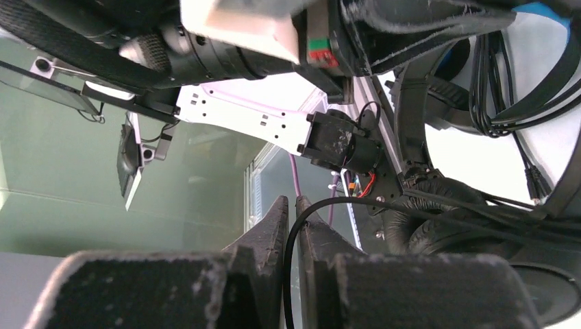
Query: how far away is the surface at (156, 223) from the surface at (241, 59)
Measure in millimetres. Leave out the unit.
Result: 1673
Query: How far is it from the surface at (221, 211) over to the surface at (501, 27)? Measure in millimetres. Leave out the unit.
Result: 1640
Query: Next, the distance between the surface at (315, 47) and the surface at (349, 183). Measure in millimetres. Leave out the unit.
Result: 475
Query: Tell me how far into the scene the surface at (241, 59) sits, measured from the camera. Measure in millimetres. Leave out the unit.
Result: 155
